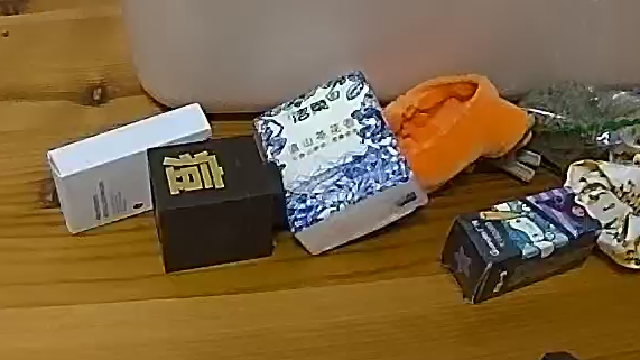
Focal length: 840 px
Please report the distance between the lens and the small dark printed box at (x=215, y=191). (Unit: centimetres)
27.6
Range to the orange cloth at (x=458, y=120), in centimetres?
30.2
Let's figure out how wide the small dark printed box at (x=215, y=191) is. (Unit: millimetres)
42
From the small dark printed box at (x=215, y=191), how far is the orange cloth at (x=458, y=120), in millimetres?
95
